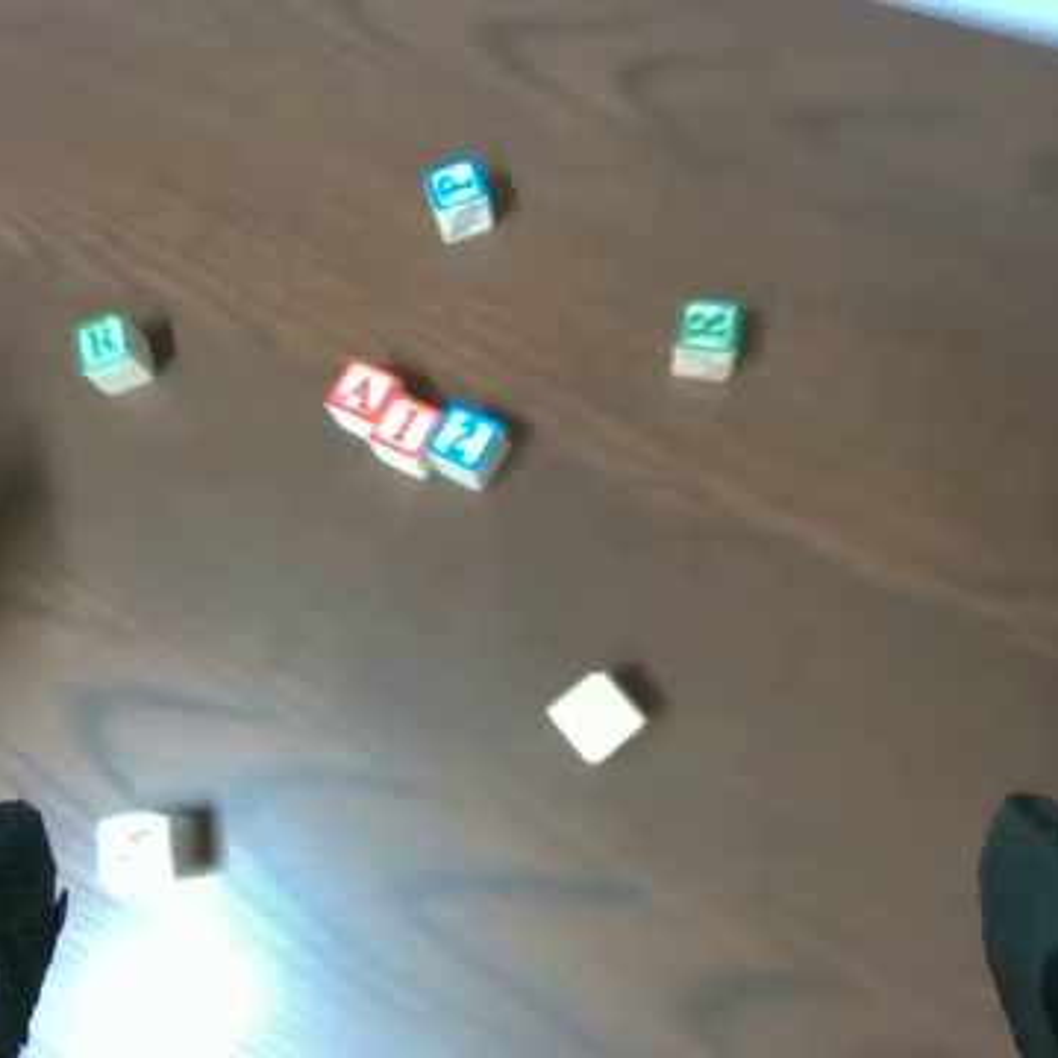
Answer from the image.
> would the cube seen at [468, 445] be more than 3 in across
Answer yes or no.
No.
